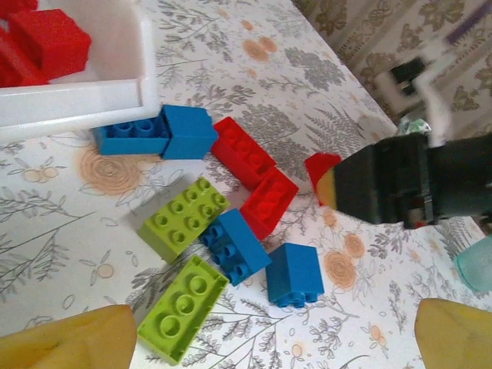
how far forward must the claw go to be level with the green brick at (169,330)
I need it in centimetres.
7.2

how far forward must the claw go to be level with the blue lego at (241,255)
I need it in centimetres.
11.5

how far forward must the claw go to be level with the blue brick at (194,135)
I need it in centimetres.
18.2

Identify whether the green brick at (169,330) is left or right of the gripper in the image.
left

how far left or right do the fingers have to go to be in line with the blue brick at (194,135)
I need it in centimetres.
left: 6.1

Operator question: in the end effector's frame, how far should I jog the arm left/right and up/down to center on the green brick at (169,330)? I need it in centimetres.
left: 6.3; down: 8.5

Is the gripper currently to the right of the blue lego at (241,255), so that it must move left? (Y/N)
Y

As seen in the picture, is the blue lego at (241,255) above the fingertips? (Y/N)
Y

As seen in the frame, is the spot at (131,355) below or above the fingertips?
below

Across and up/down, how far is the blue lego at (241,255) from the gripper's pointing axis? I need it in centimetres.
left: 2.1; down: 6.1

